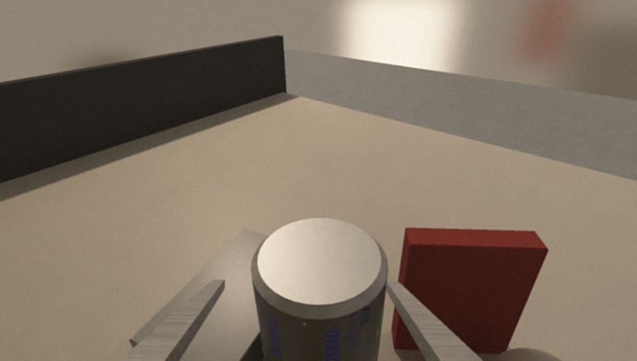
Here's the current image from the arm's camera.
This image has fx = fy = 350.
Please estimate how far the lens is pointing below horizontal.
31 deg
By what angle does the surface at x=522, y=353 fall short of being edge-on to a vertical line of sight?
52 deg
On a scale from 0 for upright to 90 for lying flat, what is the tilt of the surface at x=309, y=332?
0 deg
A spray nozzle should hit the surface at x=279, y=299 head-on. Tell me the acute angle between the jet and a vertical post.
44 deg
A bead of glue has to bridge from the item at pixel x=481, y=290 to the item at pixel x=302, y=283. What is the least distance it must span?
19 mm
